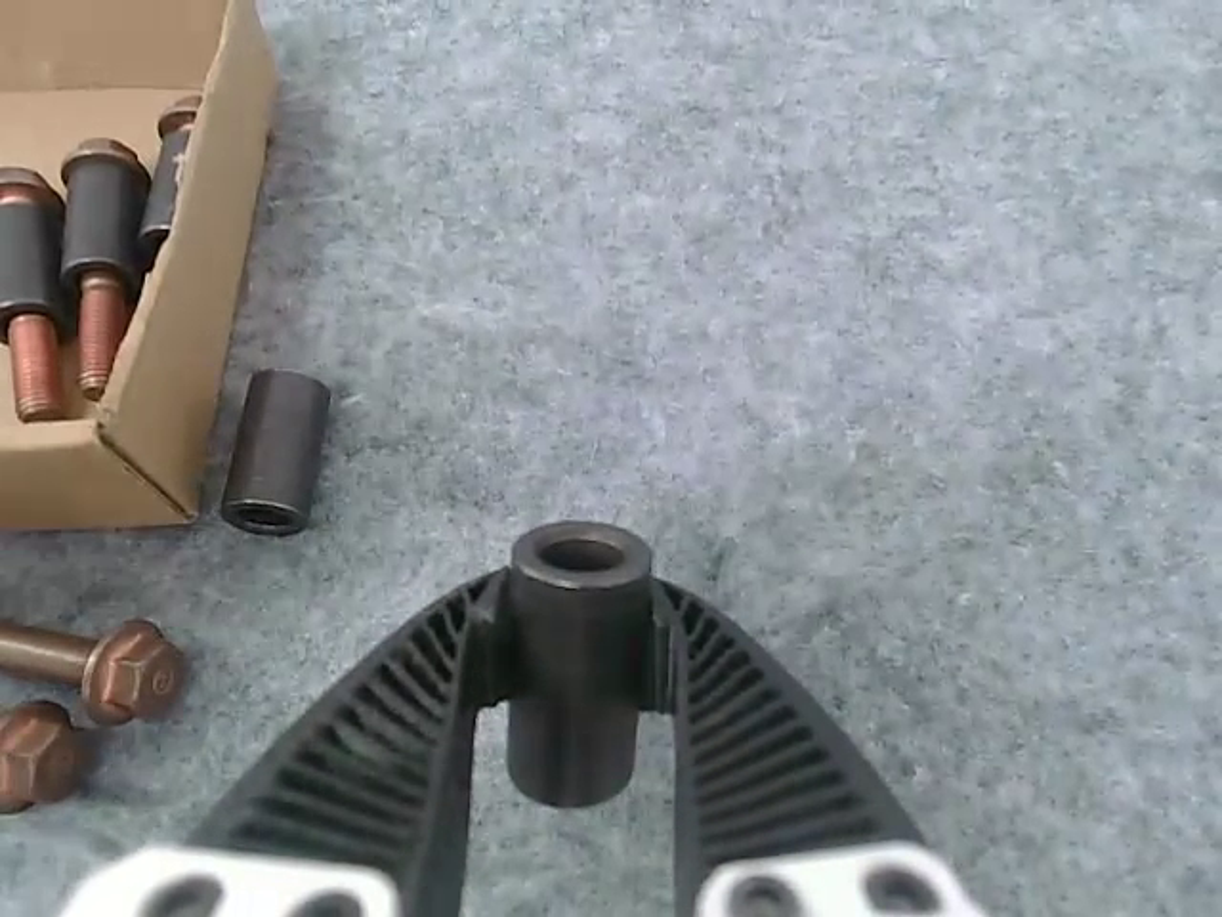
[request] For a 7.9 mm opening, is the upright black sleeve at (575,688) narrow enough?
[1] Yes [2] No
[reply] [2] No
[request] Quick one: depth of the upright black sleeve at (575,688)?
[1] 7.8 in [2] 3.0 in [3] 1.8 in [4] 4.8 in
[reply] [4] 4.8 in
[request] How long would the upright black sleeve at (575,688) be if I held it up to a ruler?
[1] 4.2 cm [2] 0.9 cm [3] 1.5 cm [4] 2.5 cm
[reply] [1] 4.2 cm
